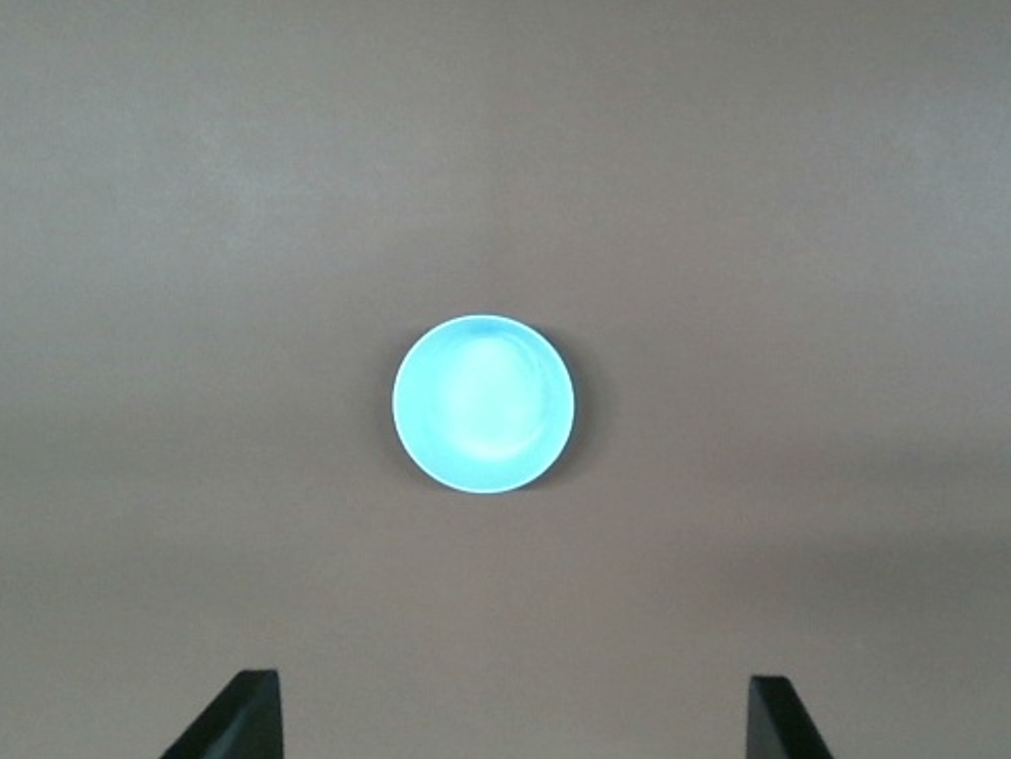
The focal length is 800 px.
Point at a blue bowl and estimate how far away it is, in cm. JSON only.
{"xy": [483, 390], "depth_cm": 56.5}
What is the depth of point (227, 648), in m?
0.602
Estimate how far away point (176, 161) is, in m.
0.552
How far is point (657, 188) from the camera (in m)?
0.549
